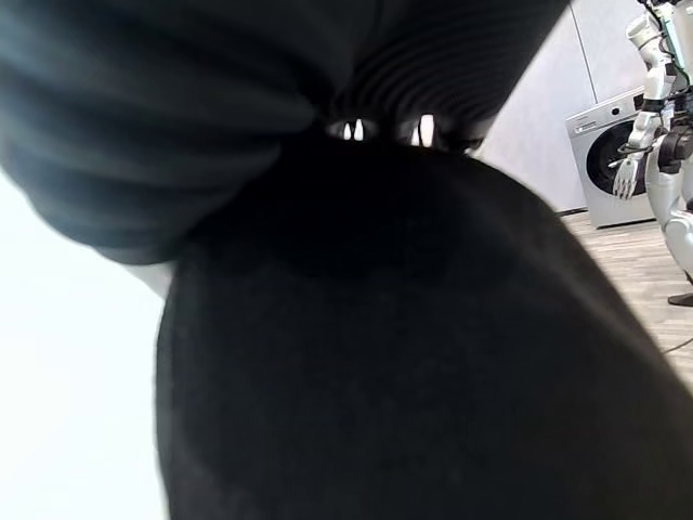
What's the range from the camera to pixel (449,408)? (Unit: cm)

That's 6.3 cm.

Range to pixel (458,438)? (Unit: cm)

It's about 6.0 cm away.

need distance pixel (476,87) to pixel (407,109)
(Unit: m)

The distance is about 0.017 m.

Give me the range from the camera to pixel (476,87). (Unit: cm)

It's about 8.6 cm away.

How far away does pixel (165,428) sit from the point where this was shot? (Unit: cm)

7.5 cm or so.

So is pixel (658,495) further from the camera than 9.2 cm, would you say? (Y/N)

N.

